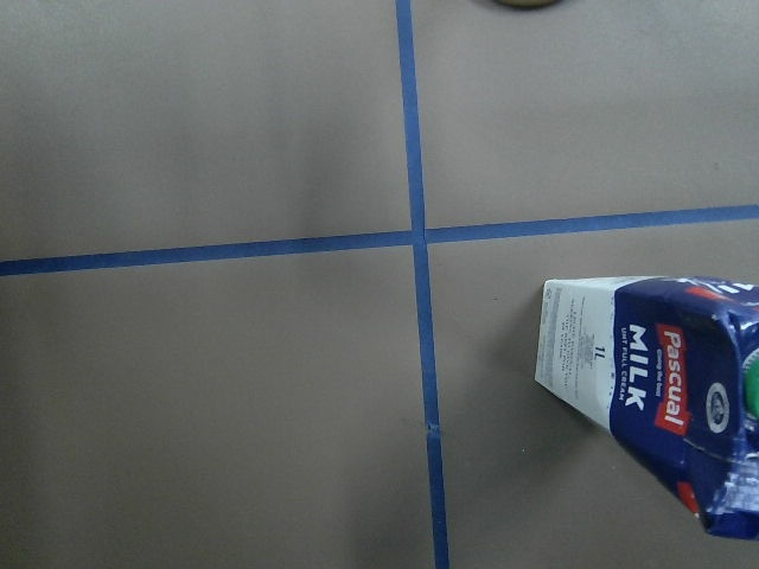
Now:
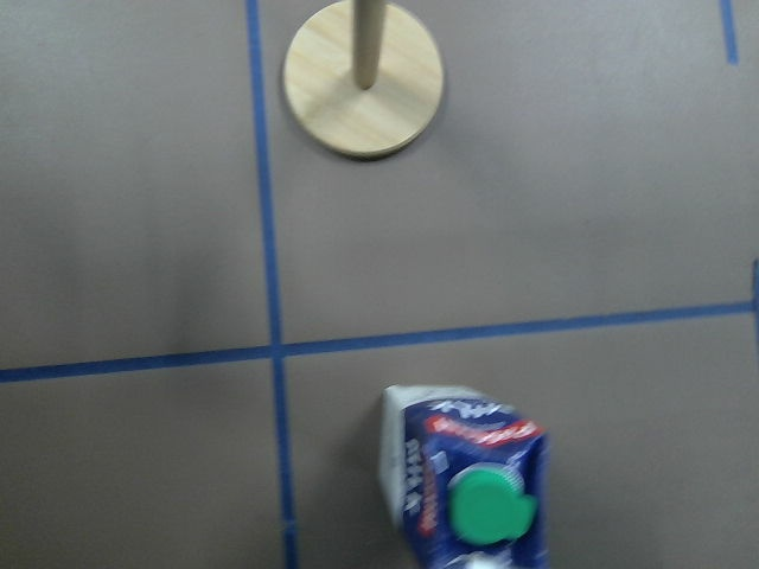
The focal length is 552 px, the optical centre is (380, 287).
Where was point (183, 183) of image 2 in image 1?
[310, 35]
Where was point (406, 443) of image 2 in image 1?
[622, 330]
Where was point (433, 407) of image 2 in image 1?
[676, 281]
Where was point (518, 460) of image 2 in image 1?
out of view
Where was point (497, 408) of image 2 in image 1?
[750, 286]
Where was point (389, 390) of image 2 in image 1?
[553, 282]
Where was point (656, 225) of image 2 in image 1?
out of view
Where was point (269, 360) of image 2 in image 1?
[409, 248]
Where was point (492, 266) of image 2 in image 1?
[674, 138]
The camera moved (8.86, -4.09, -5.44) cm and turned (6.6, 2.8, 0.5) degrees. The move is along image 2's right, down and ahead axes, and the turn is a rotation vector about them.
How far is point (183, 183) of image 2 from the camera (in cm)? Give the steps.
Same point in image 1: (310, 35)
Lens distortion: small
Without the rotation = (310, 35) rotated by (-6.6, -2.8, -0.5) degrees = (284, 108)
Shift in x = 284 - 183 = 101 px
Pixels from centre = 284 - 380 = -96 px
Depth = (focal length * move right - pixels from centre * move ahead) / shift = (552 * 8.86 - (-96) * (-5.44)) / 101 = (4890.72 - 522.24) / 101 = 4368.48 / 101 = 43.3 cm
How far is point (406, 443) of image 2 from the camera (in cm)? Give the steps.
Same point in image 1: (622, 330)
Lens distortion: small
Without the rotation = (622, 330) rotated by (-6.6, -2.8, -0.5) degrees = (595, 391)
Shift in x = 595 - 406 = 189 px
Pixels from centre = 595 - 380 = 215 px
Depth = (focal length * move right - pixels from centre * move ahead) / shift = (552 * 8.86 - 215 * (-5.44)) / 189 = (4890.72 - (-1169.6)) / 189 = 6060.32 / 189 = 32.1 cm
